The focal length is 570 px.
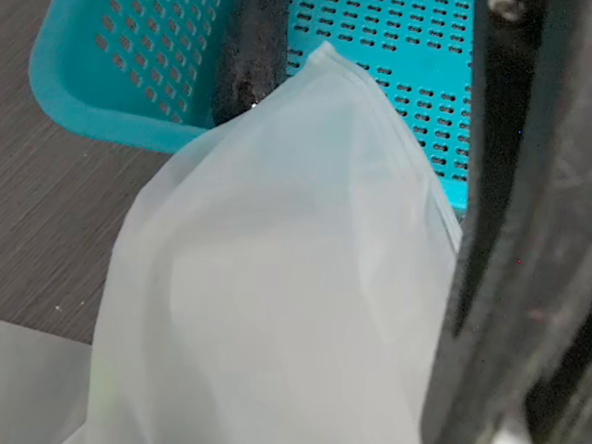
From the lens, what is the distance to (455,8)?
0.394 meters

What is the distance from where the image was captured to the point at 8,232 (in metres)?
0.377

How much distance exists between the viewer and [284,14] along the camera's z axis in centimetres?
37.6

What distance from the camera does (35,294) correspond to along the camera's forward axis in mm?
363

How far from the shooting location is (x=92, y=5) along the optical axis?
301 mm

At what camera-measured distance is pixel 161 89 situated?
0.353m

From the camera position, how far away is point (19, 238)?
1.230ft
